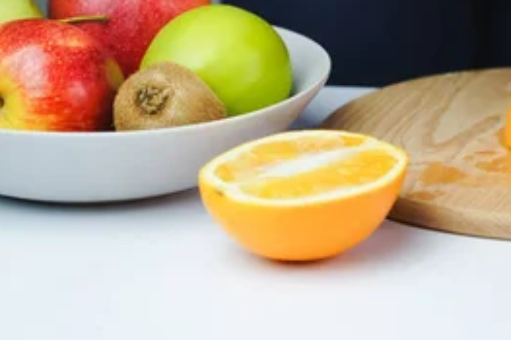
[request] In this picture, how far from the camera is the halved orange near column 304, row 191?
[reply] 97.2 cm
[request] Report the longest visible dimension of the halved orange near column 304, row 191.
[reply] 8.7 cm
